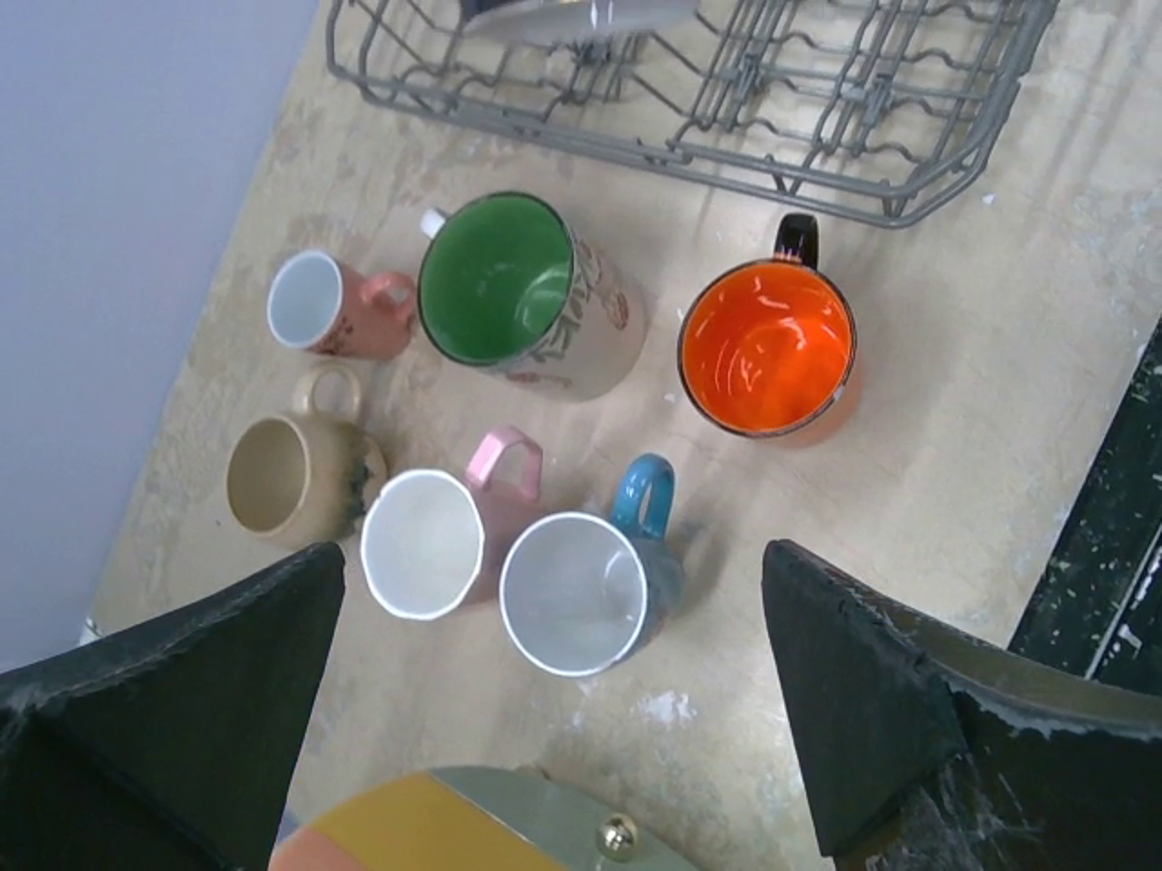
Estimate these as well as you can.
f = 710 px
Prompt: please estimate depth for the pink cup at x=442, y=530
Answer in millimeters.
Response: 445 mm

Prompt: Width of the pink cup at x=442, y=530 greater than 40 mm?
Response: yes

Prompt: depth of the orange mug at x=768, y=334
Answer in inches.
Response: 16.5 in

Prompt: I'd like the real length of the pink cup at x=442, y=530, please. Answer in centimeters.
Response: 11.4 cm

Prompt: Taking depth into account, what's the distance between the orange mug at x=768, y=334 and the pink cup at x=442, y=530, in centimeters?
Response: 23.4 cm

